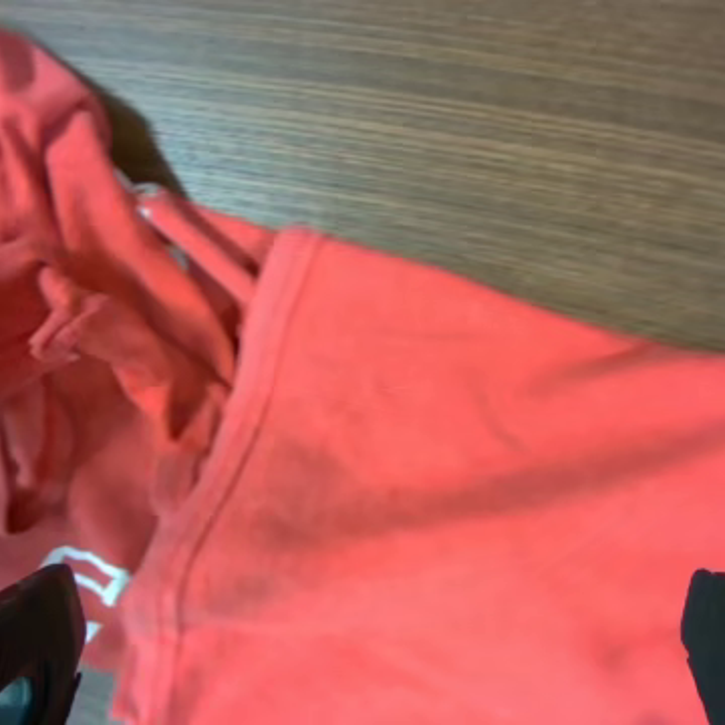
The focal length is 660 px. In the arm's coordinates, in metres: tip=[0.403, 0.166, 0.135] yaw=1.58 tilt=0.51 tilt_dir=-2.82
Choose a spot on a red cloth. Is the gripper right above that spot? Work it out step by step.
Red cloth: at (405, 482)
Spot straight below the gripper: (465, 479)
Gap right in the image ≈ -0.022 m
Gap up in the image ≈ -0.002 m
Image right, in the arm's axes = (cos(yaw), sin(yaw)) = (cos(1.58), sin(1.58)) = (-0.009, 1.000)
Image up, in the arm's axes = (-sin(yaw), cos(yaw)) = (-1.000, -0.009)
Move = gap right · image right + gap up · image up = -0.022 · (-0.009, 1.000) + (-0.002) · (-1.000, -0.009) = (0.002, -0.022) m
Target = tip + move = (0.403, 0.166) + (0.002, -0.022) = (0.405, 0.144) m
Length of the move = √(0.002² + (-0.022)²) = 0.022 m
Lined up (within 0.02 m)? 0.022 ≥ 0.02, so no
